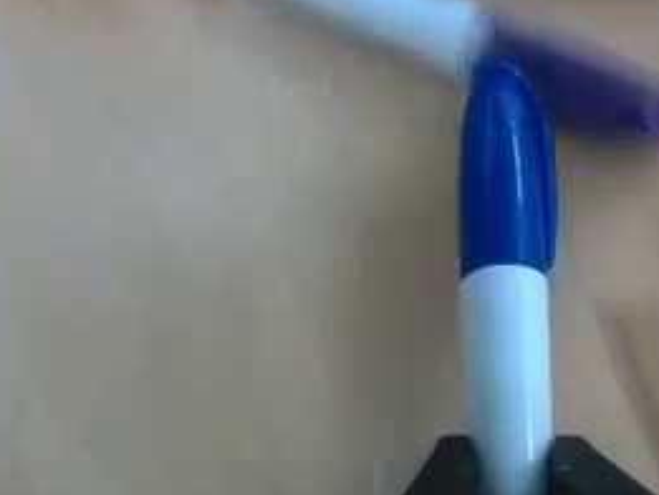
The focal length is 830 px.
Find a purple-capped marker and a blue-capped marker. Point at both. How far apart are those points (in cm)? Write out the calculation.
Purple-capped marker: at (609, 99), depth ≈ 14.0 cm
Blue-capped marker: at (508, 145), depth ≈ 11.5 cm
Difference in the image plane ≈ 2.4 cm
Depth difference = 14.0 - 11.5 = 2.5 cm
Distance = sqrt(difference in the image plane^2 + depth difference^2) = sqrt(2.4^2 + 2.5^2) = 3.5 cm
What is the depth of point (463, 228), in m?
0.114
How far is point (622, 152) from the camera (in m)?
0.145
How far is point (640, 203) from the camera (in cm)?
14.1
